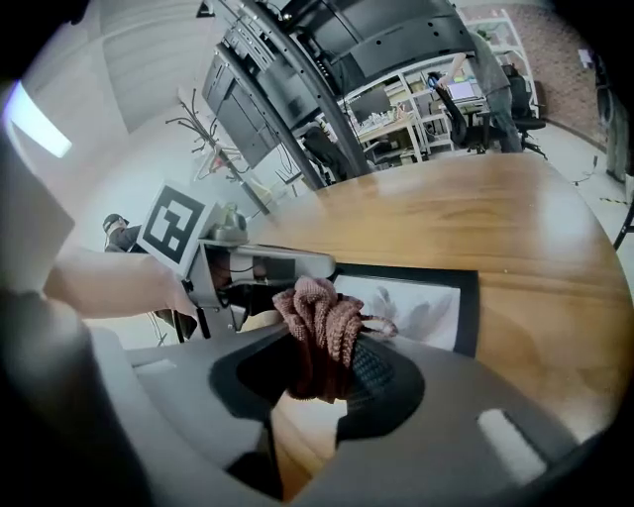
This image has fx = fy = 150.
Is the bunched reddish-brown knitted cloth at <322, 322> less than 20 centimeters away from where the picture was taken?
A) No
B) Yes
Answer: B
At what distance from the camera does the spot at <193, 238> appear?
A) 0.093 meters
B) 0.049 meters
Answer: A
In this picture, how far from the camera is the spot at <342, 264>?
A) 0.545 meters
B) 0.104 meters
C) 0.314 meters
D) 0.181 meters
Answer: D
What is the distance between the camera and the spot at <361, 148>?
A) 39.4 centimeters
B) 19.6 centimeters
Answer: A
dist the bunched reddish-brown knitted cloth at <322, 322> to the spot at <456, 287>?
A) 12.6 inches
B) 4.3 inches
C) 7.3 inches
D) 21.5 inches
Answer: B
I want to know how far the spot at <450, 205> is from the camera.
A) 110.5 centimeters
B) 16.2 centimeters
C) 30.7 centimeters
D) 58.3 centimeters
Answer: B
